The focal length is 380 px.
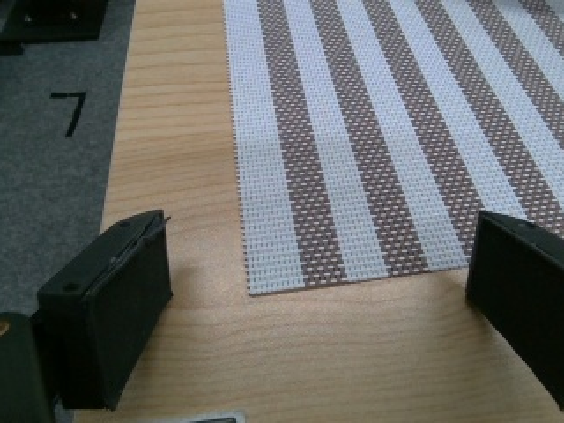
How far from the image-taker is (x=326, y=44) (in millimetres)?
151

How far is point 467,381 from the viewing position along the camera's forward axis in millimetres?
92

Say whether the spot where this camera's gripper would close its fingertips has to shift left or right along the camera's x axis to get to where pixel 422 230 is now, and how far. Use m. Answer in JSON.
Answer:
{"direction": "right", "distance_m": 0.030}

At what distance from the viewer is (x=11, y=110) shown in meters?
1.06

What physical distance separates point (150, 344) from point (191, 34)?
12.1cm

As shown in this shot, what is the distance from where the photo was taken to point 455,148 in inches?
4.94

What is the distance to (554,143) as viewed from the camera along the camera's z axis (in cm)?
12.6

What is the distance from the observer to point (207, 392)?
92 mm

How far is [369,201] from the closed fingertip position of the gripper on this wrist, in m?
0.02

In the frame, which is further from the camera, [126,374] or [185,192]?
[185,192]

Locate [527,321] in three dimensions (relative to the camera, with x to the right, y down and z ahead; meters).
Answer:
(0.047, 0.021, 0.072)

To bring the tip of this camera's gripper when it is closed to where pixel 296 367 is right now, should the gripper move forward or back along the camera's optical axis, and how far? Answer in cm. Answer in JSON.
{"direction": "back", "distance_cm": 1.9}

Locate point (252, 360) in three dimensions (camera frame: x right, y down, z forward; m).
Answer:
(-0.007, 0.037, 0.095)

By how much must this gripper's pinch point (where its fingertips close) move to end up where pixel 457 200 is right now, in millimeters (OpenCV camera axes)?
(43, -11, 2)

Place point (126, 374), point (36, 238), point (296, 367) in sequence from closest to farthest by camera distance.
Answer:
point (126, 374), point (296, 367), point (36, 238)

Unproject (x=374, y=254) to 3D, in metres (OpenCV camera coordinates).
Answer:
(0.026, 0.012, 0.108)

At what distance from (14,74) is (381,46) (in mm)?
1329

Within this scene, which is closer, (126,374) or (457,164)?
(126,374)

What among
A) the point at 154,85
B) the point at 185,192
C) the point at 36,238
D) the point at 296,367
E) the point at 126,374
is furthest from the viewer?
the point at 36,238

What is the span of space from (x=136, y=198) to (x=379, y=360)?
84 mm

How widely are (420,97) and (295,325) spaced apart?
0.09 meters

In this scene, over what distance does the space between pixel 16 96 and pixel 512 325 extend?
52.61 inches

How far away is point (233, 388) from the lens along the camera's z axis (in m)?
0.09

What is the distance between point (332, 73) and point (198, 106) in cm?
5.1

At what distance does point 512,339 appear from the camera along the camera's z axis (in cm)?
7.6

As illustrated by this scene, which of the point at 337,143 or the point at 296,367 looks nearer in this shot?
the point at 296,367

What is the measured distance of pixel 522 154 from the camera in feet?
0.41
